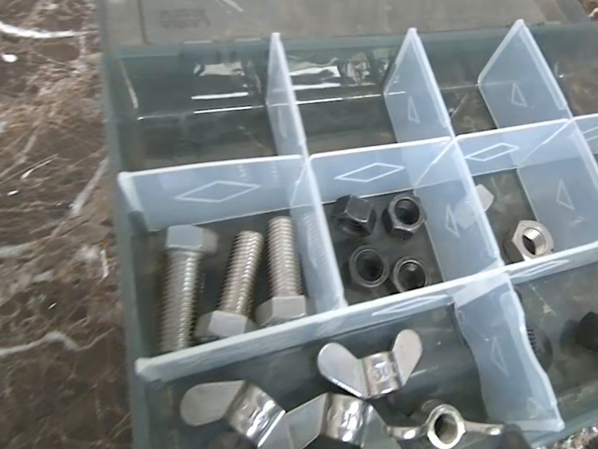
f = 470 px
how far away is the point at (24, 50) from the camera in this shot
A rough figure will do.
roughly 11 inches
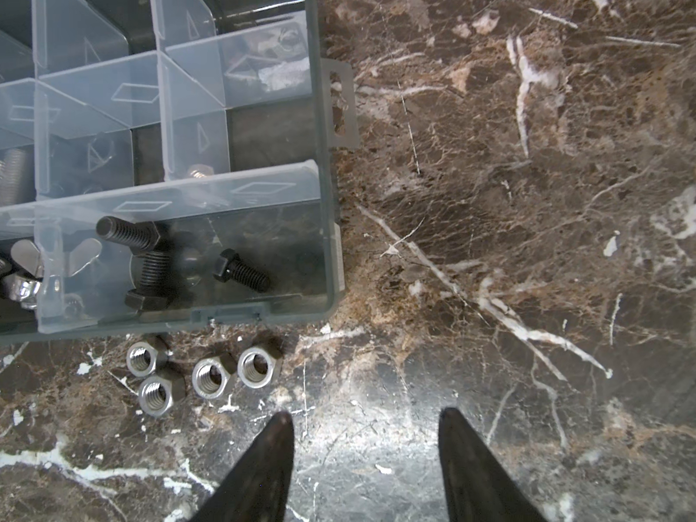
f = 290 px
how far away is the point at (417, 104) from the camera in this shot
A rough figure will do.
roughly 7 inches
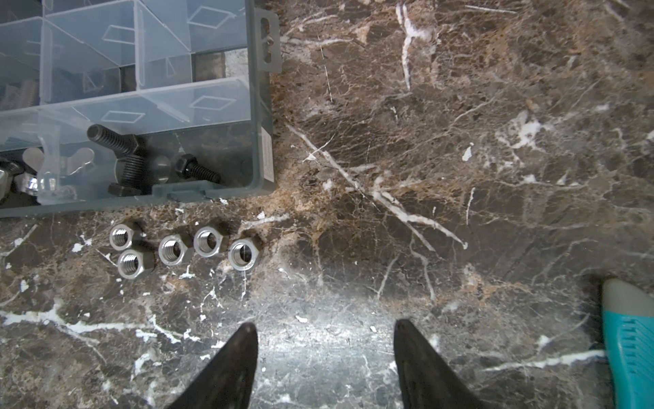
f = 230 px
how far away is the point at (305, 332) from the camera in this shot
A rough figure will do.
roughly 7 inches
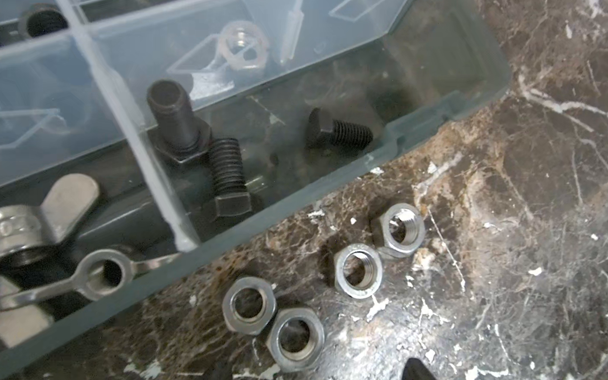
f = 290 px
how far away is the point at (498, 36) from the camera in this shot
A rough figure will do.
roughly 8 inches
